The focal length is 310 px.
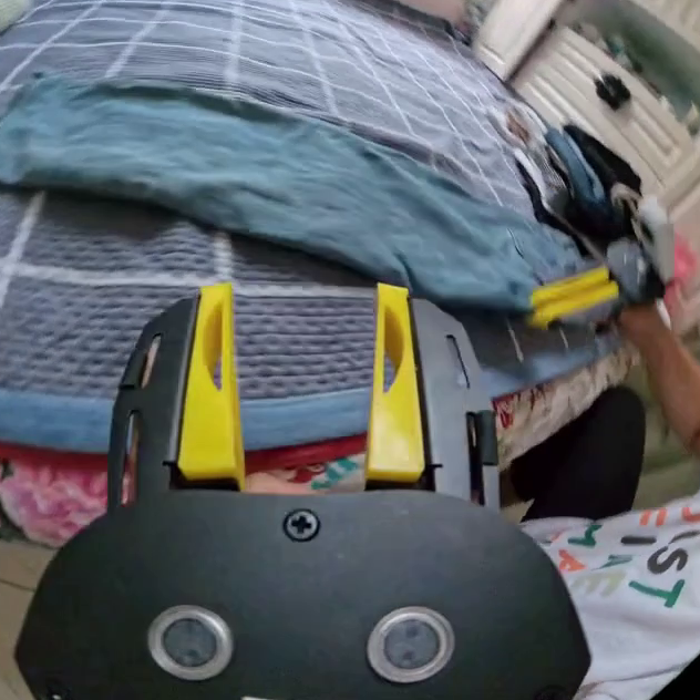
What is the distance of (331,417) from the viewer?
22.1 centimetres

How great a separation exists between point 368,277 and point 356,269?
0.015 metres

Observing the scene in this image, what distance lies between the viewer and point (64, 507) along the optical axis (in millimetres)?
123

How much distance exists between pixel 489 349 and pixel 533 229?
0.295 m

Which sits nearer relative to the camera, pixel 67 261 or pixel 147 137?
pixel 67 261

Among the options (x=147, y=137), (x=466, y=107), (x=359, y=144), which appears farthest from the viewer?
(x=466, y=107)

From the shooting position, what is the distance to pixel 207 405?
0.245 feet

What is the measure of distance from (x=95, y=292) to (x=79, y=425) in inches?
3.48

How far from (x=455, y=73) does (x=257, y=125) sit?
110.5cm

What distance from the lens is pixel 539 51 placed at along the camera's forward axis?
0.853 m

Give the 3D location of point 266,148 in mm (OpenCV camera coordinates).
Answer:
(-85, -211, 275)

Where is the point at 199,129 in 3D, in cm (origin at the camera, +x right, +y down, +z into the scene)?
(-15.5, -22.9, 24.6)

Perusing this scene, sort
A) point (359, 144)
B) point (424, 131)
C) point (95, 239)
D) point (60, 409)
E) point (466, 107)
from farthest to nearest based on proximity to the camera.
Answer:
1. point (466, 107)
2. point (424, 131)
3. point (359, 144)
4. point (95, 239)
5. point (60, 409)

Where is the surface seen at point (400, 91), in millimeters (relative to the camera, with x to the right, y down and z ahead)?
(138, -573, 547)

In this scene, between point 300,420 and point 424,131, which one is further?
point 424,131

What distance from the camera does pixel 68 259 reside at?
153 millimetres

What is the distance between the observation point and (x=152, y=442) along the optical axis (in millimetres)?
65

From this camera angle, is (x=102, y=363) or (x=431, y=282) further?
(x=431, y=282)

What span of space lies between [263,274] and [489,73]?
5.592ft

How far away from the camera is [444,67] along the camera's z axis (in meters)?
0.838

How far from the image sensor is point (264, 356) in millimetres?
211

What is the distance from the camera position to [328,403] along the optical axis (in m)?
0.223

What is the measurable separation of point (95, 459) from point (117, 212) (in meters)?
0.180
